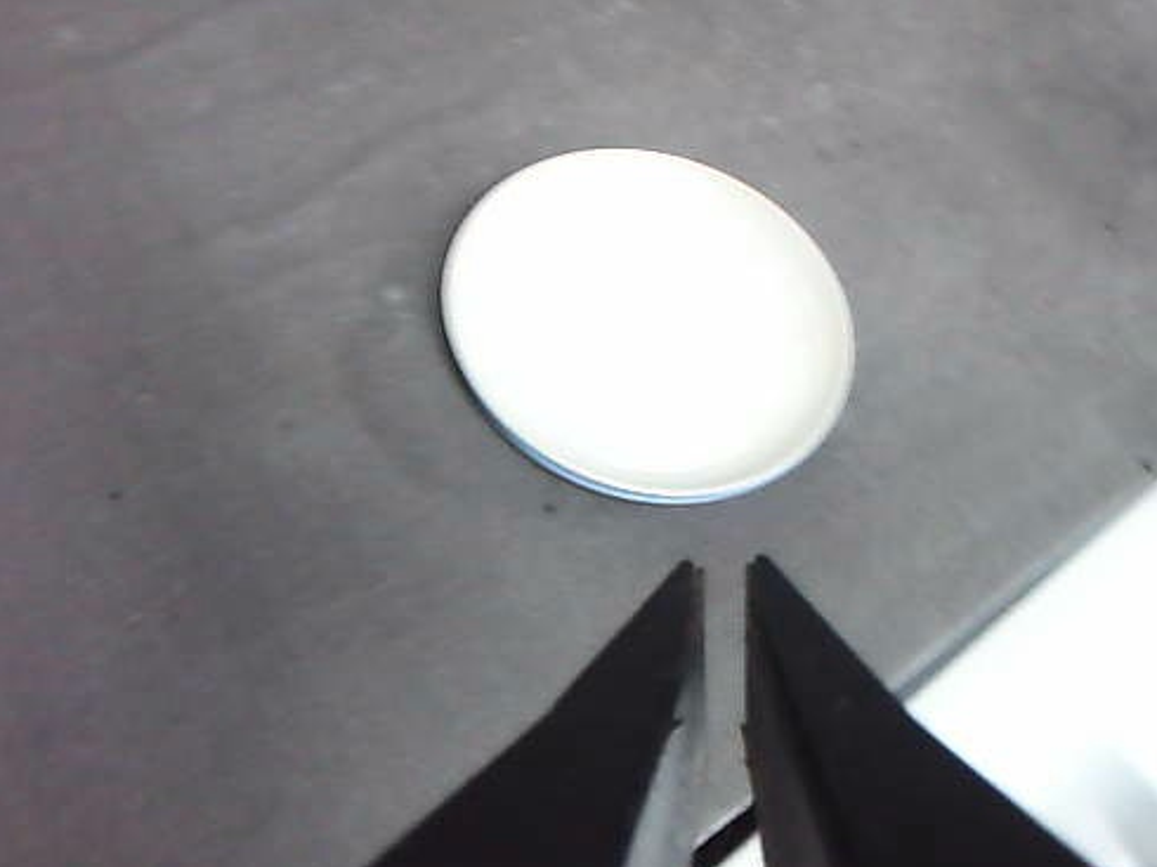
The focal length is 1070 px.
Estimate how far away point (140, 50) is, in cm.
57.5
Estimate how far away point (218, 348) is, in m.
0.500
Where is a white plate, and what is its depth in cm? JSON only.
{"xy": [648, 322], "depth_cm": 54.4}
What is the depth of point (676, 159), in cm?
59.3
